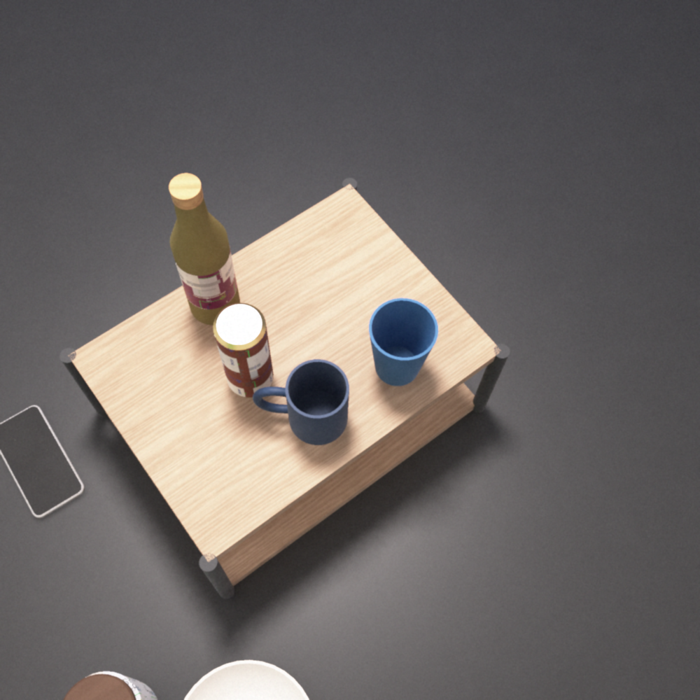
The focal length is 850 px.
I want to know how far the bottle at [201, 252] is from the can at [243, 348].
11.0 cm.
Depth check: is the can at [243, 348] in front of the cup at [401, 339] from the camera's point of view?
Yes.
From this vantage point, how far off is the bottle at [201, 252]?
86.2 cm.
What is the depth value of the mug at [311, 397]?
95.6 cm.
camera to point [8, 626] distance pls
101.6 cm.
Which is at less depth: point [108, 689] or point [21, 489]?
Point [108, 689].
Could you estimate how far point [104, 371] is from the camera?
96.9 cm.
